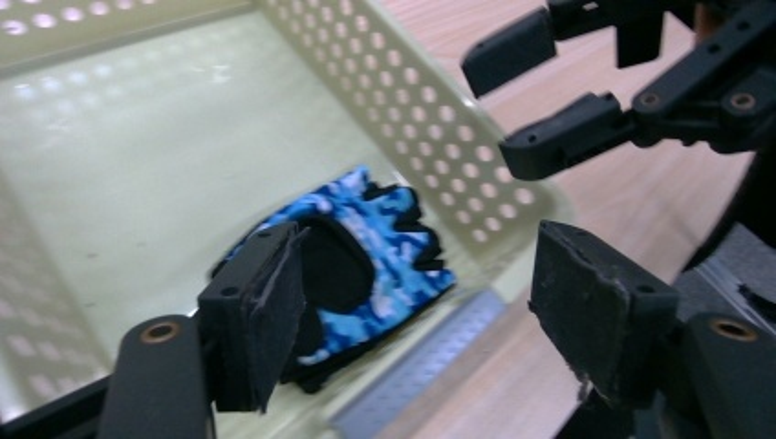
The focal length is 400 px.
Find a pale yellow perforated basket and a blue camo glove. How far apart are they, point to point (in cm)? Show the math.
Pale yellow perforated basket: at (189, 107), depth: about 25.5 cm
Blue camo glove: at (376, 275), depth: about 21.2 cm
Difference in the image plane: about 15.9 cm
Depth difference = 25.5 - 21.2 = 4.3 cm
Straight-line distance = sqrt(difference in the image plane^2 + depth difference^2) = sqrt(15.9^2 + 4.3^2) = 16.5 cm
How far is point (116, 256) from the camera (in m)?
0.205
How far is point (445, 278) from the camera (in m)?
0.223
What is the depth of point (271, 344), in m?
0.078
